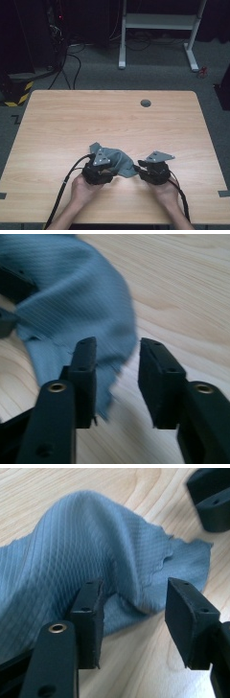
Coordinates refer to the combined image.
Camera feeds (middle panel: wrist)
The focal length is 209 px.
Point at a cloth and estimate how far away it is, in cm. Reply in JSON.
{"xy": [76, 291], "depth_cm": 14.1}
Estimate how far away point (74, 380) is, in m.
0.07
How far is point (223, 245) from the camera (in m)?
0.21
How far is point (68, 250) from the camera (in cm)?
14.4
